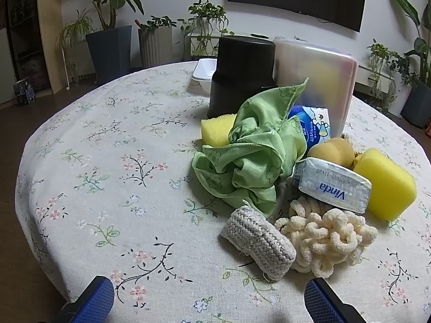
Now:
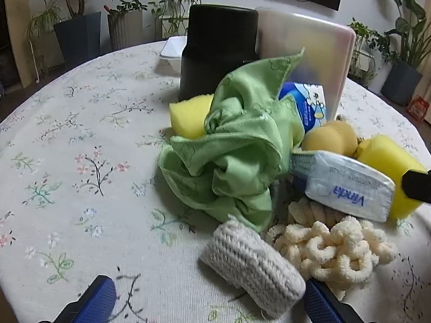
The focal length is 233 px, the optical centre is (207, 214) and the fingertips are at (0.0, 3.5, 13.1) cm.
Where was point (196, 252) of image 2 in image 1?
[217, 230]
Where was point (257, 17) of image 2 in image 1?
[274, 49]
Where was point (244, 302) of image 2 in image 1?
[251, 268]
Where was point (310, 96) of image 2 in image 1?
[315, 117]
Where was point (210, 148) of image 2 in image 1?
[232, 152]
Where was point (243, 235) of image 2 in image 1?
[252, 215]
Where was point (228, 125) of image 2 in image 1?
[245, 137]
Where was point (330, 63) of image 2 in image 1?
[335, 89]
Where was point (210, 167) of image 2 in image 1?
[231, 167]
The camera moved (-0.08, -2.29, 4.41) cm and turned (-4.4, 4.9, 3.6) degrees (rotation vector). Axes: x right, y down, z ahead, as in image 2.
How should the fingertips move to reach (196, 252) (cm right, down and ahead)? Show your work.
In image 1: (217, 230)
Lens distortion: small
Corrected for the turn = (217, 230) rotated by (4.4, -4.9, -3.6) degrees = (197, 212)
Shift in y = 212 - 252 = -40 px
Pixels from centre = 212 - 214 = -2 px
Depth = (focal length · move down - pixels from centre · move ahead) / shift = (233 · (-2.29) - (-2) · 4.41) / (-40) = (-533.57 - (-8.82)) / (-40) = -524.75 / (-40) = 13.1 cm
Right of the camera = (x - centre x) · depth / focal length = (196 - 207) · 13.1 / 233 = -0.6 cm
Down from the camera = (y - centre y) · depth / focal length = (252 - 214) · 13.1 / 233 = 2.1 cm
From the fingertips = (right, down, depth) - fingertips = (-0.6, 2.1, 13.1) - (0.0, 3.5, 13.1) = (-0.6, -1.4, 0.0) cm
Would the fingertips close on that exact spot? maybe
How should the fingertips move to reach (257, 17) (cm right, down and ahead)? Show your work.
In image 1: (274, 49)
Lens distortion: too large to triangulate
Estimated depth ≈ 16.0 cm
Right of the camera ≈ 4.8 cm
Down from the camera ≈ -18.9 cm
From the fingertips = (right, down, depth) - fingertips = (4.8, -18.9, 16.0) - (0.0, 3.5, 13.1) = (4.8, -22.4, 2.9) cm
Would the fingertips close on that exact spot? no
